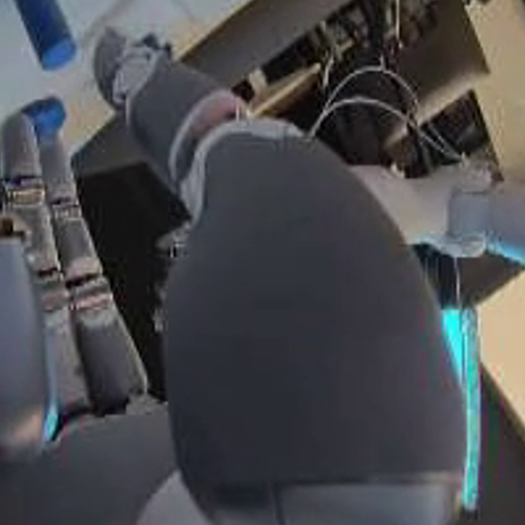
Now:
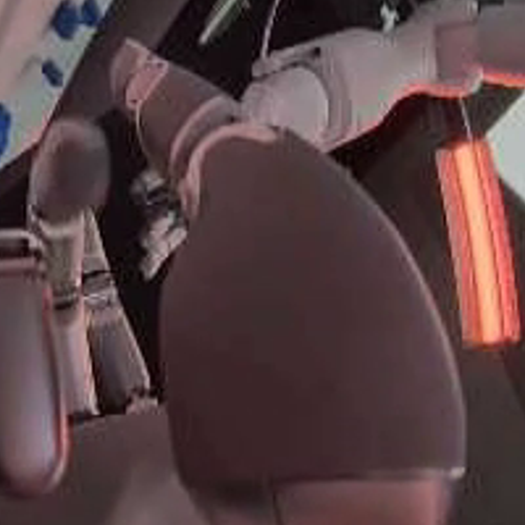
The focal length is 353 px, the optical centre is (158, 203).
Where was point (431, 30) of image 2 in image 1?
[448, 189]
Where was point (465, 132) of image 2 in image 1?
[456, 299]
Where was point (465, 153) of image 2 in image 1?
[453, 316]
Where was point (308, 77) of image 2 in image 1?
hidden
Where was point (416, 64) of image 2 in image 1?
[431, 215]
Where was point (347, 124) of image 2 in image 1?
hidden
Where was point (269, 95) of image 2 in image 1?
hidden
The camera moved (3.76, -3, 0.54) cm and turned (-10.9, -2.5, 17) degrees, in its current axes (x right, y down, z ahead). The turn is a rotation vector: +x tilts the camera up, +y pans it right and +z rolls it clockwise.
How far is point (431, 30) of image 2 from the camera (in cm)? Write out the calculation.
Match in image 1: (448, 189)
Lens distortion: too large to triangulate
Depth ≈ 38.4 cm
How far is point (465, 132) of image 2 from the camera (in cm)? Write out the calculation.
Match in image 1: (456, 299)
Lens distortion: too large to triangulate
Depth ≈ 60.7 cm
